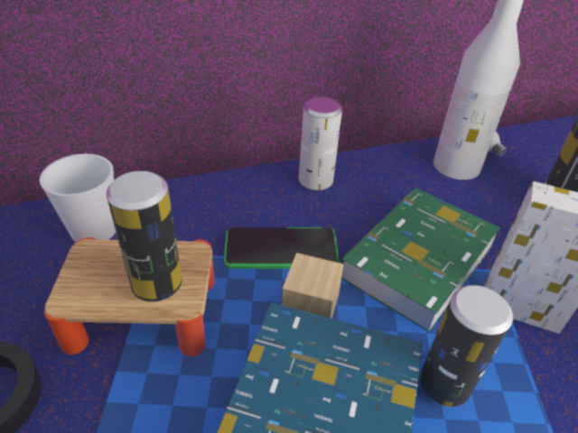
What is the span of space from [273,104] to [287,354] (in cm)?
55.3

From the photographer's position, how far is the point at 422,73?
972 millimetres

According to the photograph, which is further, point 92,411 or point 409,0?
point 409,0

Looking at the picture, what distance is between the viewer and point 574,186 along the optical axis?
0.676 m

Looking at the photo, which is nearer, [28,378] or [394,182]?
[28,378]

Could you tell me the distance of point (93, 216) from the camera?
620mm

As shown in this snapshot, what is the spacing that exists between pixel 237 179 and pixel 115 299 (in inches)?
12.32

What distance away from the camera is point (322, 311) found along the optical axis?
54.6 cm

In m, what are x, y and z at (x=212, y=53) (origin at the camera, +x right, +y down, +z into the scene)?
(-0.125, -0.267, 0.815)

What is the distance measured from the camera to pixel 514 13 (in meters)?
0.644

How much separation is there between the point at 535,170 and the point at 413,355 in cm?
49.3

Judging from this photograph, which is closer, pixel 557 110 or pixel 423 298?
pixel 423 298

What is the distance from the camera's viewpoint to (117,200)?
42.5 cm

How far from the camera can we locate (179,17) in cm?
76.1

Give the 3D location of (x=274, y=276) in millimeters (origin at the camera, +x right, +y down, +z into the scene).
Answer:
(-19, 75, 625)

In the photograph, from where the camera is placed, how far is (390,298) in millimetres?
588

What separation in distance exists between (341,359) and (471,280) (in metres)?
0.249
